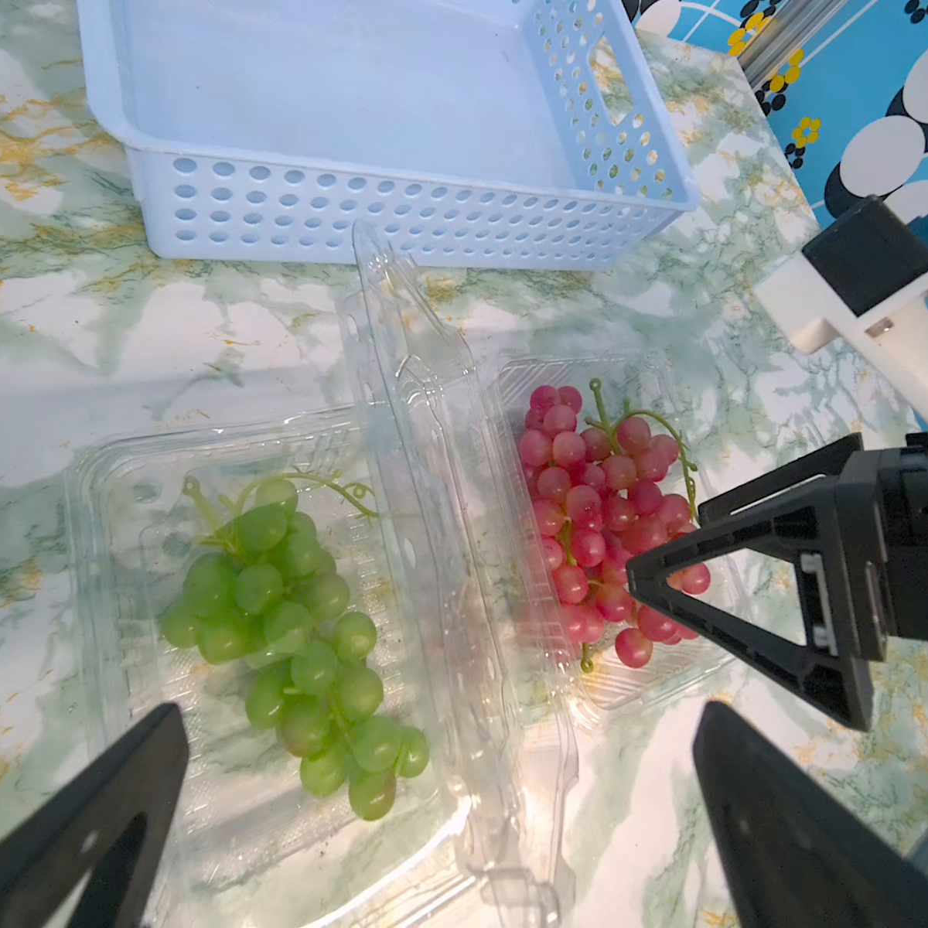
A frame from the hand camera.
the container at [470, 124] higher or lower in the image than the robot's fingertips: Higher
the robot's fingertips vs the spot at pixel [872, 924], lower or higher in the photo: Higher
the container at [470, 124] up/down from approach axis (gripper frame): Up: 10.7 cm
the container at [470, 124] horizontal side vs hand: Right
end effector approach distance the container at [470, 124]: 39.1 cm
